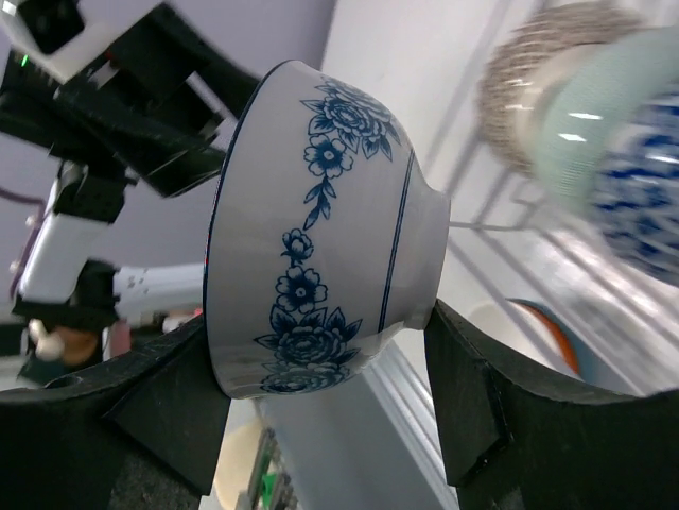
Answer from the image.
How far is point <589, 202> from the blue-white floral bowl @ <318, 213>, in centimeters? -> 18.9
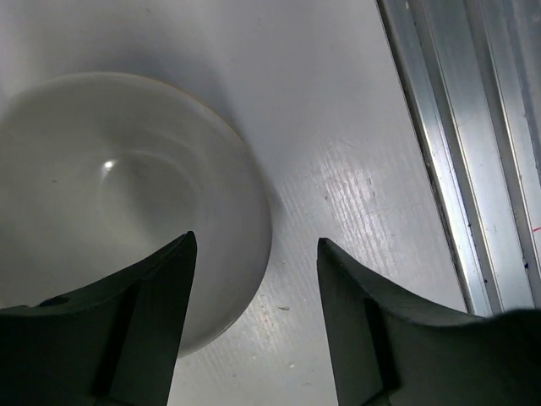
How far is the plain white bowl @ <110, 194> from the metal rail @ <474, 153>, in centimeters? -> 19.9
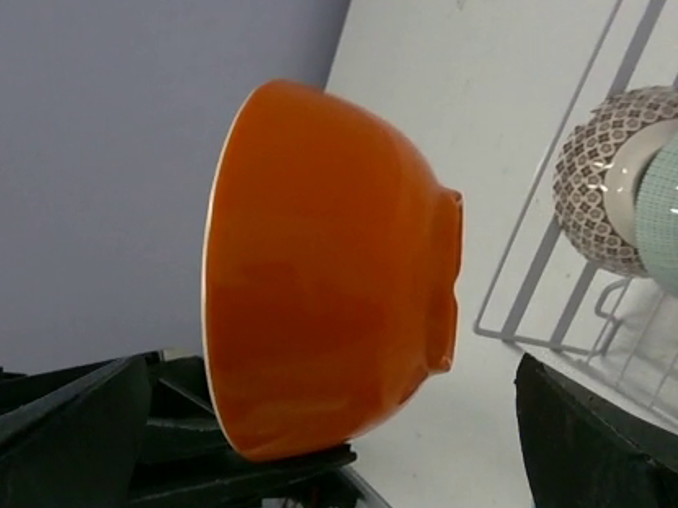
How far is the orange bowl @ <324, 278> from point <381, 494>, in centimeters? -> 56.4
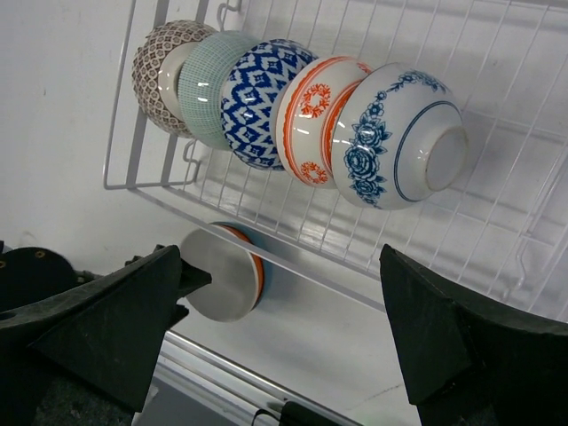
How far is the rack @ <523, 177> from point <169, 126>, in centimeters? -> 34.1
